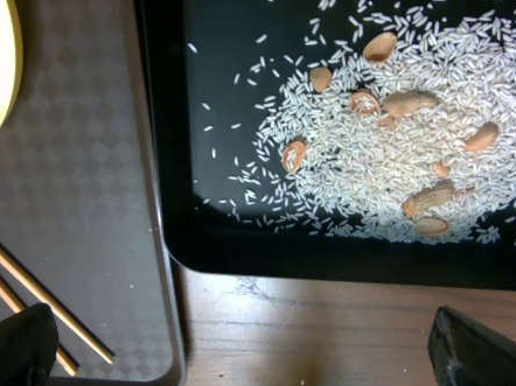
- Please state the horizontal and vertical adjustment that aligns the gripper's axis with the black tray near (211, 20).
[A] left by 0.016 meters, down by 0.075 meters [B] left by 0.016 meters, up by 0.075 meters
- [B] left by 0.016 meters, up by 0.075 meters
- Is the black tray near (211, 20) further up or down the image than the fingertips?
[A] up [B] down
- [A] up
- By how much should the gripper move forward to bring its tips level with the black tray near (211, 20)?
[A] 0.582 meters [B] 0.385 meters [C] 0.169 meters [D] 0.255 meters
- [C] 0.169 meters
